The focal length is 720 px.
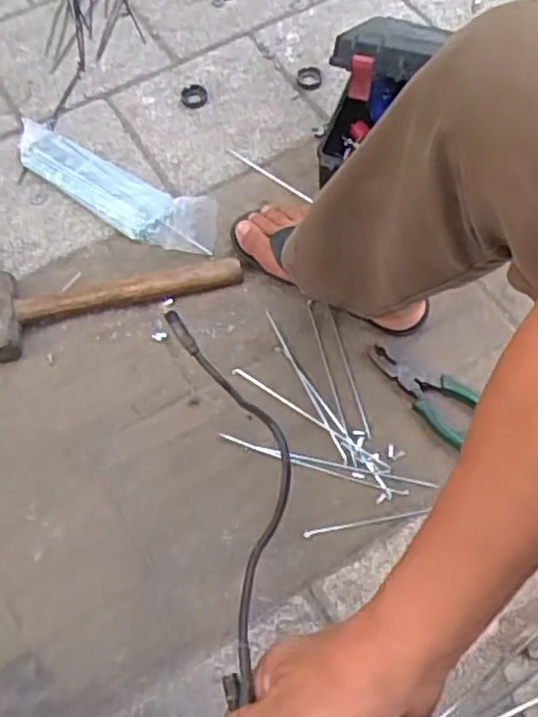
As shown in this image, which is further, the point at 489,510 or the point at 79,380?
the point at 79,380

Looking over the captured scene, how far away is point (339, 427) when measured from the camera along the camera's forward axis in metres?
0.819

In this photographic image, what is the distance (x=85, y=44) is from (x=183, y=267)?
439 mm

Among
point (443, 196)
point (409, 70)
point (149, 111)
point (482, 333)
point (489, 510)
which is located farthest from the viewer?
point (149, 111)

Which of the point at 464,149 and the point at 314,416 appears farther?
the point at 314,416

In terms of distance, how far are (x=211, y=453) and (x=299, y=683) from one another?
0.434 m

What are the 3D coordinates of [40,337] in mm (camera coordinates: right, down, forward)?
(-274, -25, 869)

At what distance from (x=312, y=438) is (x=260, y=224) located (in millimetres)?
268

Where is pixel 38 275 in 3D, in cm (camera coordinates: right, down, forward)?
(-28.6, -10.3, 89.8)

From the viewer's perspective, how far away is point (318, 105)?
1022 millimetres

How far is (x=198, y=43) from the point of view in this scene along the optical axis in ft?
3.512

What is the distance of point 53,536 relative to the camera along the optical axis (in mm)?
765

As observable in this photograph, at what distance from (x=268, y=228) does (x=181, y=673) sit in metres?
0.502

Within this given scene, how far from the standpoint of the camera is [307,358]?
85.0 centimetres

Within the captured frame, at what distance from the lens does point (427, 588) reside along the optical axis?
369mm

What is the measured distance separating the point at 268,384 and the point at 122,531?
0.231m

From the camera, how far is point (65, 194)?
3.106 feet

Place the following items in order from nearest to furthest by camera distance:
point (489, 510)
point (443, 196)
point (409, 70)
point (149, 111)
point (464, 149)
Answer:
point (489, 510)
point (464, 149)
point (443, 196)
point (409, 70)
point (149, 111)

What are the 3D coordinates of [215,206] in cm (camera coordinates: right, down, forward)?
(-6.9, -19.5, 91.8)

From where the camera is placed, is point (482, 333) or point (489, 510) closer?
point (489, 510)

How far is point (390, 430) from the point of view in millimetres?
812

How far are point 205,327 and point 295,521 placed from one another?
0.253 meters

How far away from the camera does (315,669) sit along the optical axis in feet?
1.268
